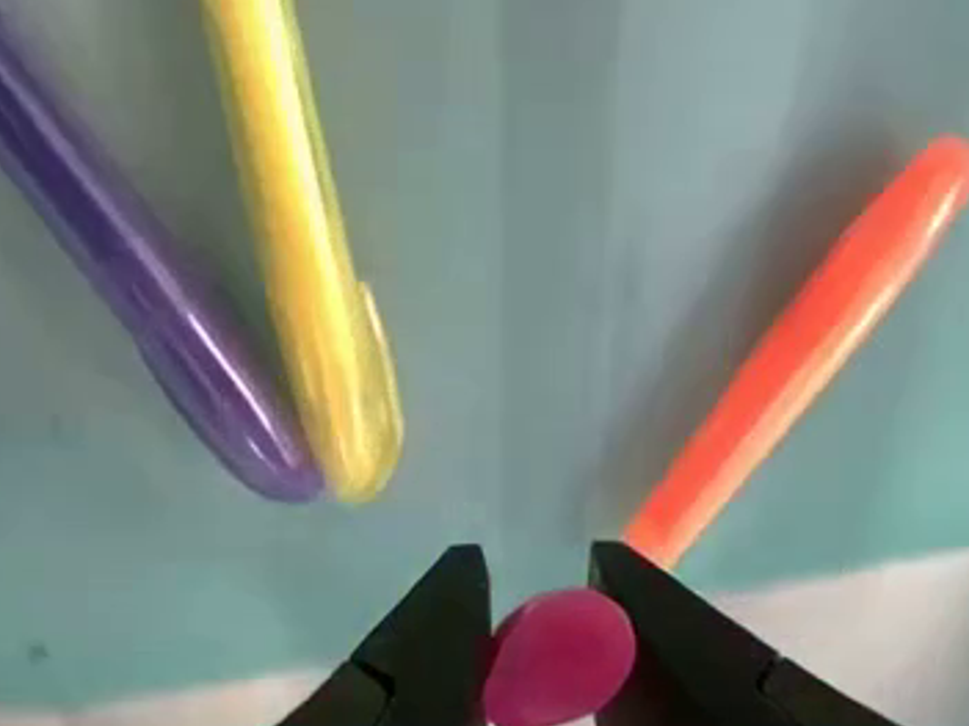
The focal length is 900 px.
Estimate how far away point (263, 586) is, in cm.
16.4
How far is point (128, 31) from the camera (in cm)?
11.0
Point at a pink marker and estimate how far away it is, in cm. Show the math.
Location: (556, 661)
Edges: (541, 598), (571, 721)
Apparent span = sqrt((571 - 541)^2 + (721 - 598)^2) = 127 px
Real span ≈ 1.2 cm
Distance = focal length * real span / apparent span = 900 * 1.2 / 127 = 8.5 cm
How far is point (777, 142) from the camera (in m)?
0.135
